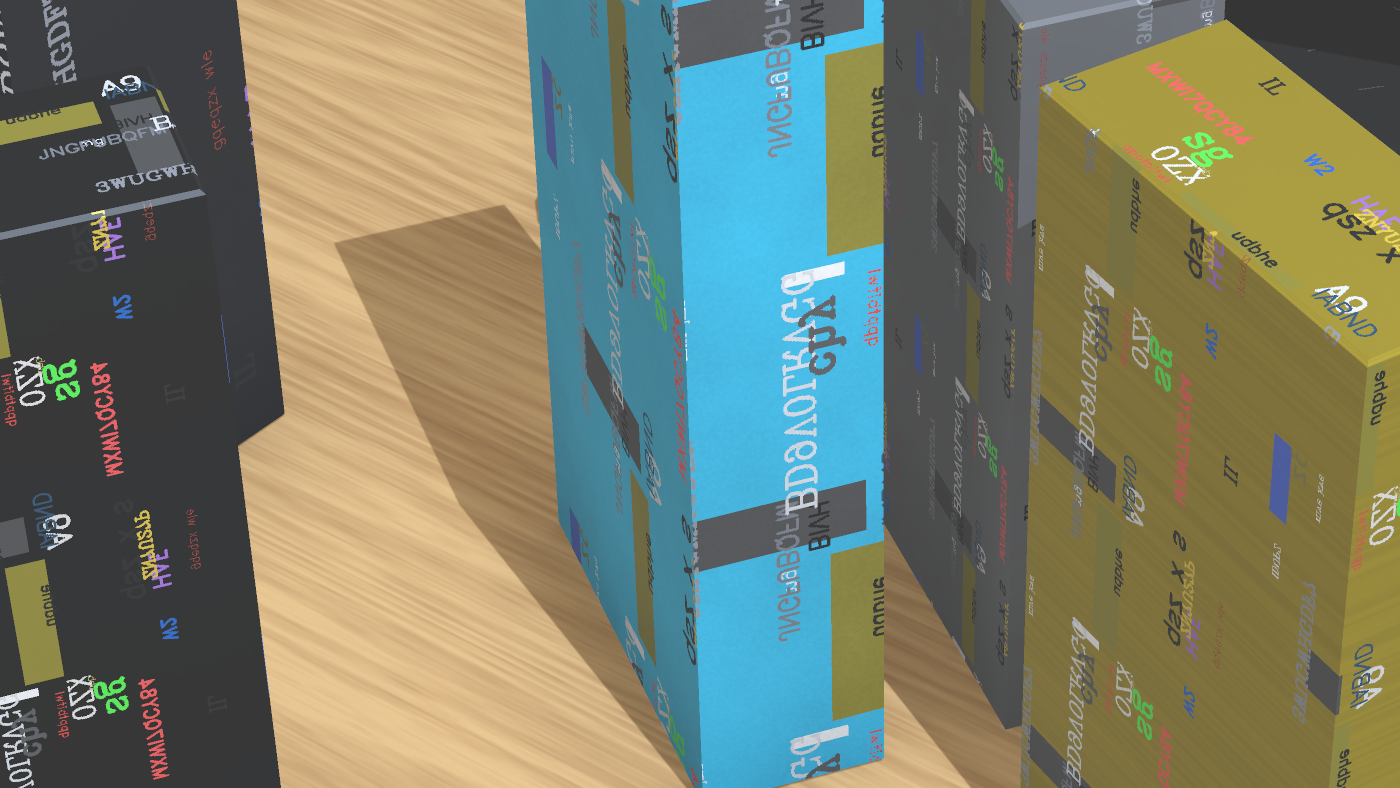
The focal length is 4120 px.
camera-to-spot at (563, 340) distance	819 millimetres
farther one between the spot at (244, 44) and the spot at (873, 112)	the spot at (244, 44)
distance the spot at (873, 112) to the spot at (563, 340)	130 millimetres
